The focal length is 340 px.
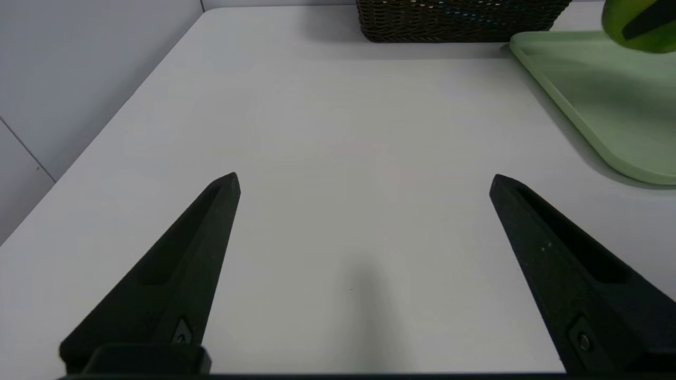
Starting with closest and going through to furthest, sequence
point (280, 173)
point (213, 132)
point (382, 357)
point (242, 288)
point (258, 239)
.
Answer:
point (382, 357) → point (242, 288) → point (258, 239) → point (280, 173) → point (213, 132)

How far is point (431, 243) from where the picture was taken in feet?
0.704

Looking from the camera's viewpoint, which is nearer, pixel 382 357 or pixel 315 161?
pixel 382 357

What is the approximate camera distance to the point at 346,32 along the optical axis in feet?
1.536

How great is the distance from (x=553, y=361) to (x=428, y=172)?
0.143 m

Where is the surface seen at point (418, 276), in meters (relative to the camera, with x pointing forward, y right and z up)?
(0.198, 0.047, -0.049)

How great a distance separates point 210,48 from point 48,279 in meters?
0.339

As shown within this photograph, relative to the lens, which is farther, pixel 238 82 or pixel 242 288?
pixel 238 82

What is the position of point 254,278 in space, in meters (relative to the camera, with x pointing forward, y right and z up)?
(0.200, -0.049, -0.051)

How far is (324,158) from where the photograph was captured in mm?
277

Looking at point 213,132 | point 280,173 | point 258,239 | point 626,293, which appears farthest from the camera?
point 213,132

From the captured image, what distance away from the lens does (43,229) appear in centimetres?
23.1

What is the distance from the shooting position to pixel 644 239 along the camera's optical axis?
0.693 feet

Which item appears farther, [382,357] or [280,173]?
[280,173]

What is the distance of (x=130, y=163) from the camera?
27.9 centimetres

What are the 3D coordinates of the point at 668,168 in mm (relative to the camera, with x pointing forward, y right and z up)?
(255, 250, 18)

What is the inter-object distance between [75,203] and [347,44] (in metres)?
0.344

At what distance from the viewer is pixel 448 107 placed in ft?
1.068

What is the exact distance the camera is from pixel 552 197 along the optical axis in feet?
0.787

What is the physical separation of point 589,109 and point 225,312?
0.352m

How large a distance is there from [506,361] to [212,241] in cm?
15.2

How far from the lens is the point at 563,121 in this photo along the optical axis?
30.5cm

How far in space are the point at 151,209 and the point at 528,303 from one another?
0.248 m
